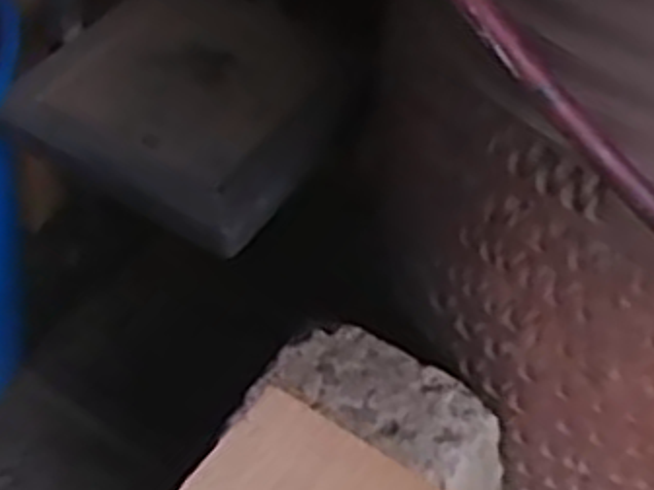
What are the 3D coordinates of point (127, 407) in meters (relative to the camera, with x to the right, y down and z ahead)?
(-0.171, 0.140, 0.964)

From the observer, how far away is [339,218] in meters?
0.952

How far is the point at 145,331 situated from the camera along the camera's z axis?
990 mm

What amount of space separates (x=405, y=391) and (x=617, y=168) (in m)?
0.213

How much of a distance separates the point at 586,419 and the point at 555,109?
0.776 feet

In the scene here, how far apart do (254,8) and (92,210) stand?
36.1cm

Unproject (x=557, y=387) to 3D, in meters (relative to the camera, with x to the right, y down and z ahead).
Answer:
(0.125, 0.078, 0.645)

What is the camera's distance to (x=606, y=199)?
1.791ft

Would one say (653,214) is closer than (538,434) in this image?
Yes

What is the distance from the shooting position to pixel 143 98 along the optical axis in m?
0.754

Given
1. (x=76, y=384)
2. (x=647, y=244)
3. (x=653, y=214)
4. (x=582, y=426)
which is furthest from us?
(x=76, y=384)

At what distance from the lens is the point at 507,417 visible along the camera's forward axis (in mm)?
687

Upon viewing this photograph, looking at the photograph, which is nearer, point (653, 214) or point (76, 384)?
point (653, 214)

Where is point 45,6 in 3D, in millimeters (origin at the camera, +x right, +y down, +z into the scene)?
(-201, -171, 798)

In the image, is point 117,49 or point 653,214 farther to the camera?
point 117,49

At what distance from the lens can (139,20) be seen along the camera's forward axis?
0.817m

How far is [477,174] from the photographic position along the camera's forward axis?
58.8 centimetres

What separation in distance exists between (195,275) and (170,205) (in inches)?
12.17

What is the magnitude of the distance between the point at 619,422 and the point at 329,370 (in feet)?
0.518

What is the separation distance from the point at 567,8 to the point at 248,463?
268 millimetres

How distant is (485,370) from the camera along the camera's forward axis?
26.48 inches

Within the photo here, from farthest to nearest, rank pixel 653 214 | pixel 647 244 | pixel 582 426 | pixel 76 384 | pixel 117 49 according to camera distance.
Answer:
pixel 76 384, pixel 117 49, pixel 582 426, pixel 647 244, pixel 653 214

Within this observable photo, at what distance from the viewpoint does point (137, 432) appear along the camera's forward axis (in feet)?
3.112
